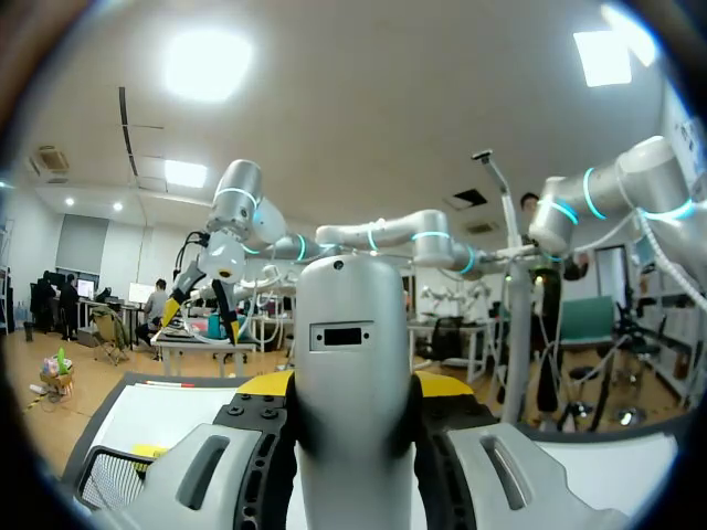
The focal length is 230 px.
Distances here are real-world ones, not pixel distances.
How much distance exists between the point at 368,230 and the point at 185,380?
0.758 m

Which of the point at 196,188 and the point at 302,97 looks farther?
the point at 196,188

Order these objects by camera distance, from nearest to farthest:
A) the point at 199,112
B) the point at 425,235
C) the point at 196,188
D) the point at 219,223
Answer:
the point at 219,223 → the point at 425,235 → the point at 199,112 → the point at 196,188

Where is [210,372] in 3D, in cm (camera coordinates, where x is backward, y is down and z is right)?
(-243.4, 131.1, -196.2)

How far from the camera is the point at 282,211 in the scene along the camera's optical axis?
383.5 centimetres

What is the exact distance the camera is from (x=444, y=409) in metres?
0.071

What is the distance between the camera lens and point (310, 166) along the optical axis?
2.568 metres

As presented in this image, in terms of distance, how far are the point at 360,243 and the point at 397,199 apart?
2818 mm

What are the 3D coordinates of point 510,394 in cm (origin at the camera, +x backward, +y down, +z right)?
(-79.1, 55.0, 68.7)

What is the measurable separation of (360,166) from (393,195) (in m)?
0.870

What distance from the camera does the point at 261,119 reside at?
1719mm

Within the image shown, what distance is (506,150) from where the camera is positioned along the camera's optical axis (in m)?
1.913

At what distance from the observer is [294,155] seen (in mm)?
2340

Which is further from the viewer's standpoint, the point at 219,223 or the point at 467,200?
the point at 467,200

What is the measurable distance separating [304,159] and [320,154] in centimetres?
22.8

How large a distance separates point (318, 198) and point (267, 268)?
7.183 ft

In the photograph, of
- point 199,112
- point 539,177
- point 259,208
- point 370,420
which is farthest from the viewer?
point 539,177

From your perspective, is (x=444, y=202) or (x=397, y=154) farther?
(x=444, y=202)

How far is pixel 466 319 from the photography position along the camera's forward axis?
298.8 centimetres

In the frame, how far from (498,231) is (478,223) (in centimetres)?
66.3

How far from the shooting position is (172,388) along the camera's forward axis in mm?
384

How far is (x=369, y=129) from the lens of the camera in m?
1.954

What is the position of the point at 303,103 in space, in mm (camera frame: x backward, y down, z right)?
(-1583, -1466, -481)
